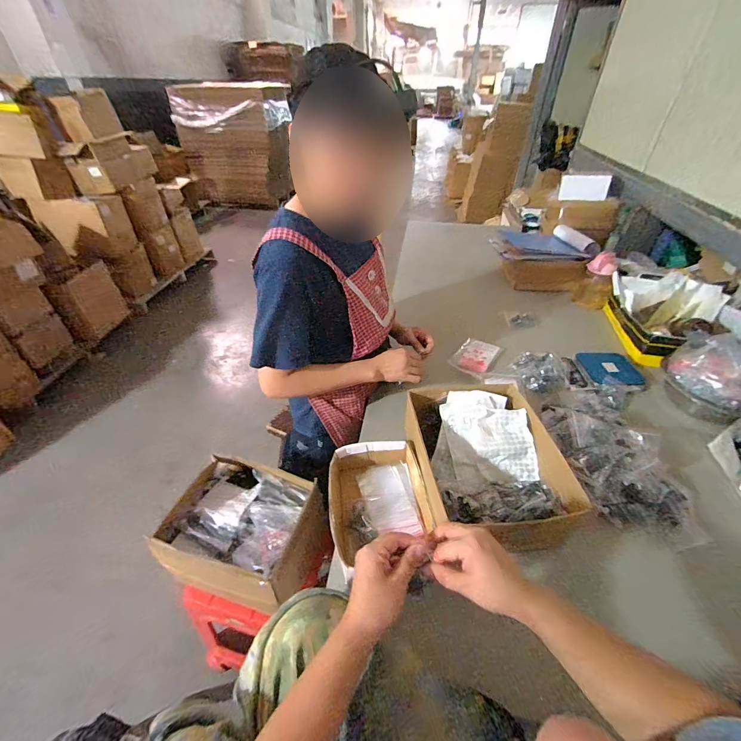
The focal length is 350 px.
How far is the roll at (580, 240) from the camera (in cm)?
141.6
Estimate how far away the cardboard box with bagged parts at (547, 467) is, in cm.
71.2
